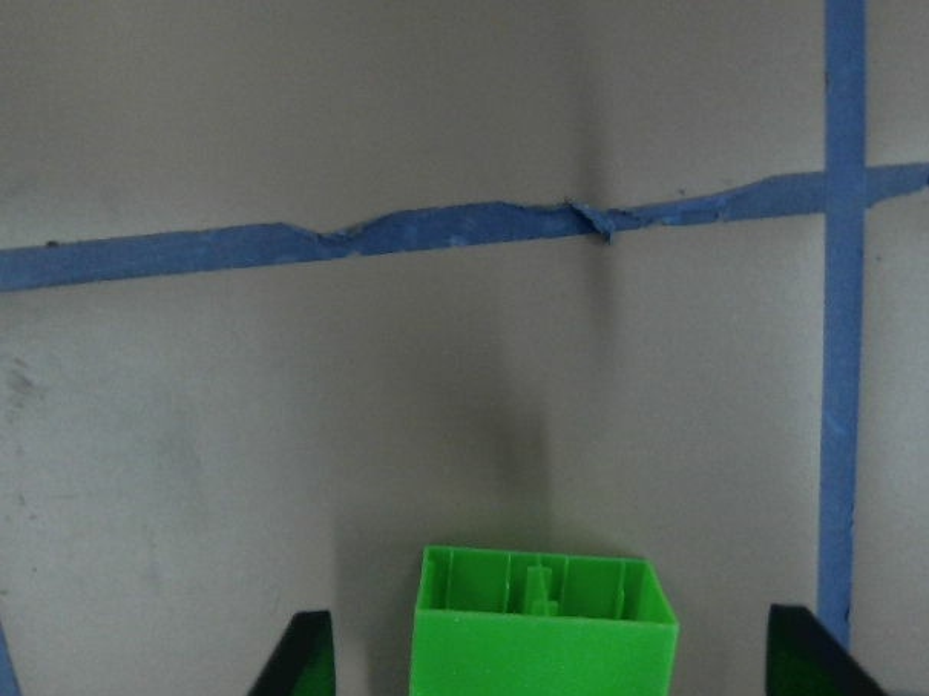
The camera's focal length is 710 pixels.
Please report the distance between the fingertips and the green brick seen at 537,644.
~0.6 centimeters
